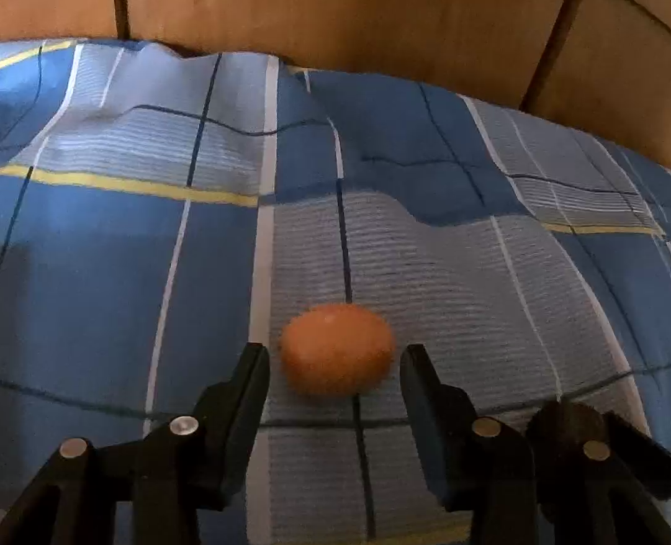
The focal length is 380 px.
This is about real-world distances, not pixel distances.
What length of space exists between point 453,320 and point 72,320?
0.529ft

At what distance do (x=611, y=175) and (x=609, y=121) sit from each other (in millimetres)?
134

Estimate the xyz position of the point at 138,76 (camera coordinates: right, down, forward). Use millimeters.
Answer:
(-132, -129, 204)

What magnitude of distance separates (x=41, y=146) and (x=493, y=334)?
0.826 feet

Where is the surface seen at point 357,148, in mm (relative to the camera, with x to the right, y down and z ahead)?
(12, -70, 208)

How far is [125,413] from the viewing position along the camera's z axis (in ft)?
0.378

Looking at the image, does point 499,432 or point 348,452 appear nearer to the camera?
point 499,432

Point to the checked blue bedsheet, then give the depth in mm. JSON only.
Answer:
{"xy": [460, 205], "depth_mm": 203}

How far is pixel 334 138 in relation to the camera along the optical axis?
0.193m

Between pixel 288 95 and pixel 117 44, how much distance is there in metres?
0.160

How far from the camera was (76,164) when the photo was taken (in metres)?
0.159

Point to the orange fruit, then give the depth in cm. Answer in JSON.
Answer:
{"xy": [337, 351], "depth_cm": 12.0}

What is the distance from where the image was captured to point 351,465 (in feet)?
0.395

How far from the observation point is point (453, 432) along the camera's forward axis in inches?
3.04

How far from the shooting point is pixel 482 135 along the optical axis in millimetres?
258

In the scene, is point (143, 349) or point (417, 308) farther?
point (417, 308)

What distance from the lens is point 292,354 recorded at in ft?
0.399

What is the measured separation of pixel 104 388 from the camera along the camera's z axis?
11.8 cm

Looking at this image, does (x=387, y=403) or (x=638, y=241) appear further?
(x=638, y=241)
